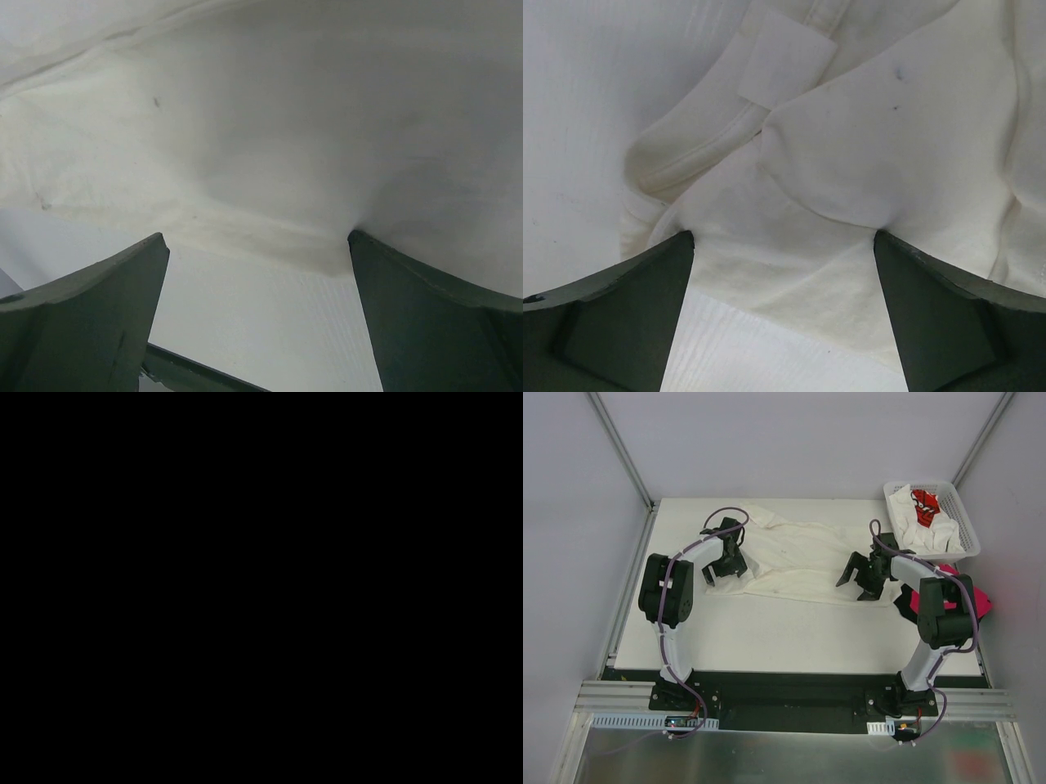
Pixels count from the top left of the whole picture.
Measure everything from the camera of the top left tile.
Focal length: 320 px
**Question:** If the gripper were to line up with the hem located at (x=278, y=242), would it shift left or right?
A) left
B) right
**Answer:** B)

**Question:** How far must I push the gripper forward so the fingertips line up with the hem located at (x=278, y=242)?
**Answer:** 0.5 in

